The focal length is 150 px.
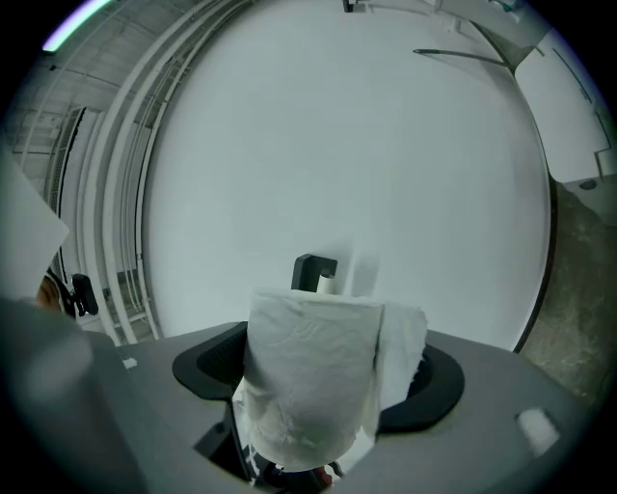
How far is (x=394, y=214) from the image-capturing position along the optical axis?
0.349 meters

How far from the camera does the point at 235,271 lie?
46.7 cm

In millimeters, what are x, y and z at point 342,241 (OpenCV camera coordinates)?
(92, -17, 396)

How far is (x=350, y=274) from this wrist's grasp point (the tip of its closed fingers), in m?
0.325

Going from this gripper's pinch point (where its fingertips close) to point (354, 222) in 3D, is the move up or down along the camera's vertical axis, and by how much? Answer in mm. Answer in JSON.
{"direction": "up", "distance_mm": 122}

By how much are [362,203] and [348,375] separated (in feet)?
1.223

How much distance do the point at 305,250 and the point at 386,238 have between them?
226 millimetres

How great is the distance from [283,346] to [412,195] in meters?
0.433

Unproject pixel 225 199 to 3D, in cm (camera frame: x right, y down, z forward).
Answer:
(-28.0, -16.2, 43.1)

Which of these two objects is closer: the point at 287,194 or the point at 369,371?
the point at 369,371

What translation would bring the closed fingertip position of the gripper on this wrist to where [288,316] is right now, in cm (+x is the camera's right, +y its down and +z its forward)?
(-0.5, -1.4, -2.9)

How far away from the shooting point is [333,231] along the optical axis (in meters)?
0.396

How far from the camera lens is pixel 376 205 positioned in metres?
0.357

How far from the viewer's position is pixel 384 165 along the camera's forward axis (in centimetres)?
33.6

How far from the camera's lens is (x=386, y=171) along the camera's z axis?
337 mm

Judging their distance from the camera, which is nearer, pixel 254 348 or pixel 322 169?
pixel 254 348

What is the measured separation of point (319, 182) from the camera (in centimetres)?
37.2

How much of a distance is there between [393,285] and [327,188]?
0.330 m

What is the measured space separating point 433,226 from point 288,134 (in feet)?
1.573

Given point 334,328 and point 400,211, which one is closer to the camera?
point 334,328

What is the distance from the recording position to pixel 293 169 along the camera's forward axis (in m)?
0.375

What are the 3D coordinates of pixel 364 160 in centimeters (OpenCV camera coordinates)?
(14.8, -23.3, 34.2)

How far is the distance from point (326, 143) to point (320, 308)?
421mm

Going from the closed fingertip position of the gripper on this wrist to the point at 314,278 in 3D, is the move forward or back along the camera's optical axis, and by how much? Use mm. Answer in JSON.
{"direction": "forward", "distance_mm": 299}

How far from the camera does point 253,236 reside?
43.5 cm
